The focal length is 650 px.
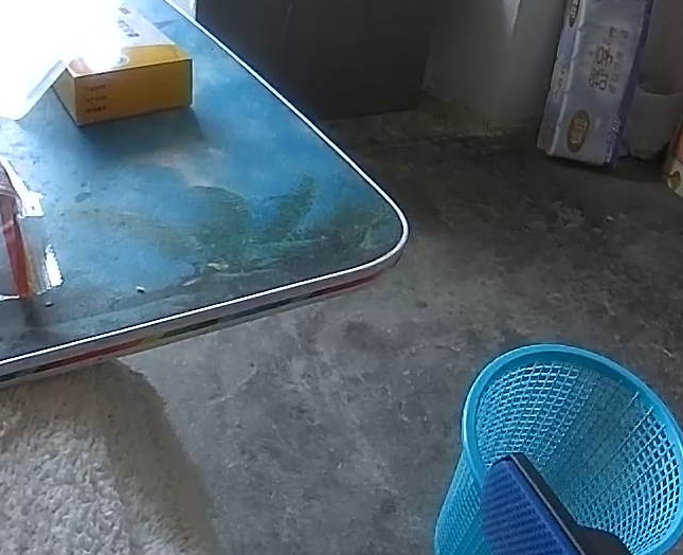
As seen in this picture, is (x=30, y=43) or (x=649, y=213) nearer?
(x=30, y=43)

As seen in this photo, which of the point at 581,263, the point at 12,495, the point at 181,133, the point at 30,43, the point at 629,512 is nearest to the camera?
the point at 12,495

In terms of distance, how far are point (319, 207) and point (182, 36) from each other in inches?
9.05

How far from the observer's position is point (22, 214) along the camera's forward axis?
0.796 feet

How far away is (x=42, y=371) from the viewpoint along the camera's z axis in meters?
0.22

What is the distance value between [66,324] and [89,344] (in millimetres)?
13

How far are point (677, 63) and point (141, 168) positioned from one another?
5.132ft

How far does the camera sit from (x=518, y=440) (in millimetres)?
713

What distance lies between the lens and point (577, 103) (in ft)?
4.41

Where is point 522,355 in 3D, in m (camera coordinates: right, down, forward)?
(0.183, 0.076, 0.633)

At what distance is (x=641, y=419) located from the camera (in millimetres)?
624

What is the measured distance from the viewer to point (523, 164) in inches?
54.53

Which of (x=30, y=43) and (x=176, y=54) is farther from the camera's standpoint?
(x=30, y=43)

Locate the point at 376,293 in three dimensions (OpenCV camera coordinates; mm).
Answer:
(53, 25, 990)

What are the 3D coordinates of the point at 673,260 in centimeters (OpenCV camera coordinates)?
(69.3, -3.8, 122.6)

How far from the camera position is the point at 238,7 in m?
1.10

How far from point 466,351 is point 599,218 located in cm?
55.0

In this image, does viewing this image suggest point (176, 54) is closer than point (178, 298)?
No

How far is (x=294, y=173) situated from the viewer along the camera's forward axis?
32.9 cm

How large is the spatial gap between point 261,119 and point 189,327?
16.6 centimetres

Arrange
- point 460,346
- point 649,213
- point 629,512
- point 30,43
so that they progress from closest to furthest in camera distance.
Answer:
point 30,43 → point 629,512 → point 460,346 → point 649,213

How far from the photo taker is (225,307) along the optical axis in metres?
0.25

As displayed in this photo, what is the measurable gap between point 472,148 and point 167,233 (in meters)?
1.21
